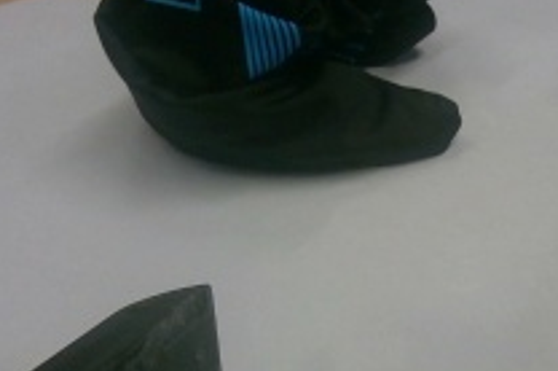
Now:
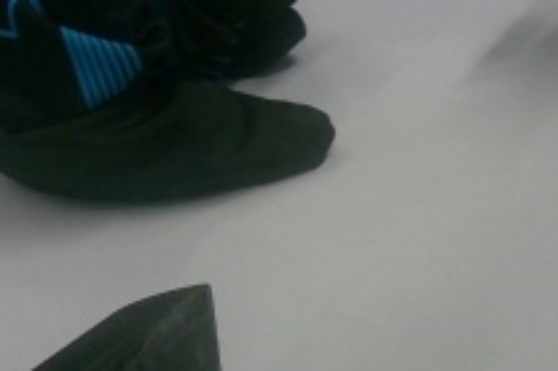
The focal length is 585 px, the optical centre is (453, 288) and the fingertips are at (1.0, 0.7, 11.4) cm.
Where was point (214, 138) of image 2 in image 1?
[352, 118]
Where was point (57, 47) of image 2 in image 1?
[233, 21]
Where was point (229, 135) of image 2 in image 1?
[365, 116]
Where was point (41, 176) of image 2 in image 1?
[196, 139]
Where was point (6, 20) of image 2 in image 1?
out of view
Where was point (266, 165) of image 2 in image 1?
[396, 147]
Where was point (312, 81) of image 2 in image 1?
[438, 73]
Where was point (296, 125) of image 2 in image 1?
[427, 111]
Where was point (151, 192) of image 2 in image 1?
[289, 164]
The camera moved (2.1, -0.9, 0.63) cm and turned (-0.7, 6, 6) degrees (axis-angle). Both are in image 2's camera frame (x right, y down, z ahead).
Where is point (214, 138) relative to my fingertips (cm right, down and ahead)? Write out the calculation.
Match in image 1: (352, 118)
Lens distortion: small
With the camera's turn undone = (352, 118) rotated by (0.7, -6, -6) degrees = (269, 121)
Disparity in x = 269 - 214 = 55 px
Pixels from centre = 269 - 453 = -184 px
Depth = (focal length · move right - pixels from centre · move ahead) / disparity = (585 · 2.1 - (-184) · 0.63) / 55 = (1228.5 - (-115.92)) / 55 = 1344.42 / 55 = 24.4 cm
Right of the camera = (x - centre x) · depth / focal length = (214 - 453) · 24.4 / 585 = -10.0 cm
Down from the camera = (y - centre y) · depth / focal length = (138 - 288) · 24.4 / 585 = -6.3 cm
From the fingertips = (right, down, depth) - fingertips = (-10.0, -6.3, 24.4) - (1.0, 0.7, 11.4) = (-11.0, -7.0, 13.0) cm
Would the fingertips close on that exact spot? no
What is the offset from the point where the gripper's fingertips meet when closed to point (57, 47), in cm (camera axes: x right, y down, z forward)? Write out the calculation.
Match in image 1: (233, 21)
Lens distortion: small
With the camera's turn undone = (233, 21) rotated by (0.7, -6, -6) degrees = (129, 28)
Disparity in x = 129 - 57 = 72 px
Pixels from centre = 129 - 453 = -324 px
Depth = (focal length · move right - pixels from centre · move ahead) / disparity = (585 · 2.1 - (-324) · 0.63) / 72 = (1228.5 - (-204.12)) / 72 = 1432.62 / 72 = 19.9 cm
Right of the camera ≈ -13.7 cm
Down from the camera ≈ -8.3 cm
From the fingertips = (right, down, depth) - fingertips = (-13.7, -8.3, 19.9) - (1.0, 0.7, 11.4) = (-14.7, -9.0, 8.5) cm
Would the fingertips close on that exact spot? no
